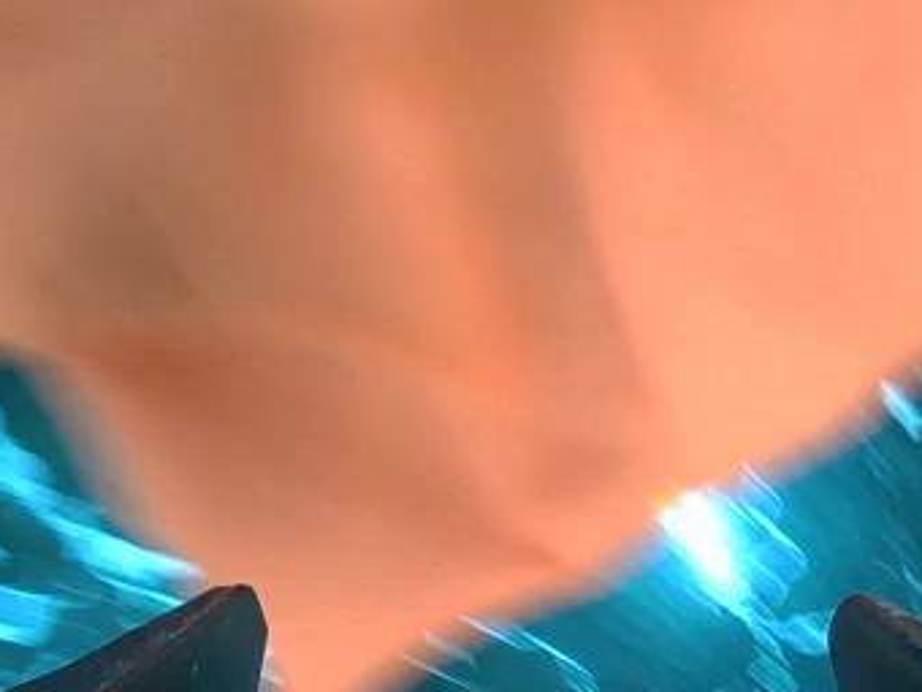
* **the cloth at (x=437, y=191) distance along gripper axis:** 97 mm
* **the cloth at (x=437, y=191) left or right of hand:** left
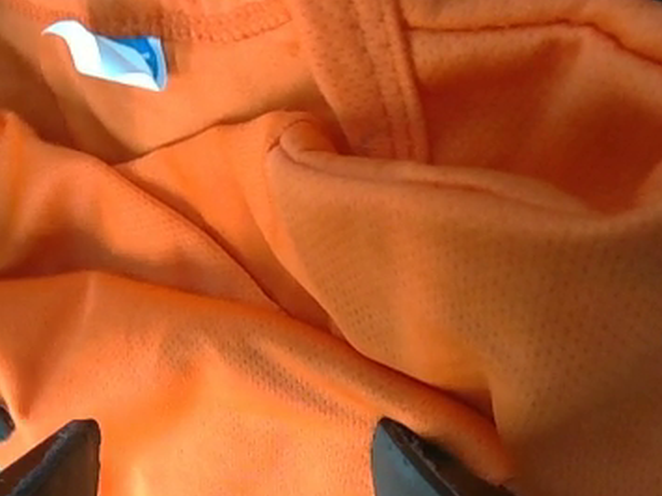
* **the cloth at (x=431, y=194) left or right of hand:** right
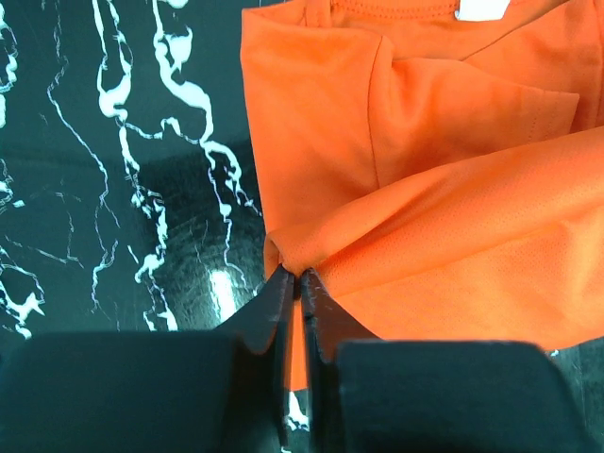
* **the cloth at (x=428, y=143) left or right of hand:** right
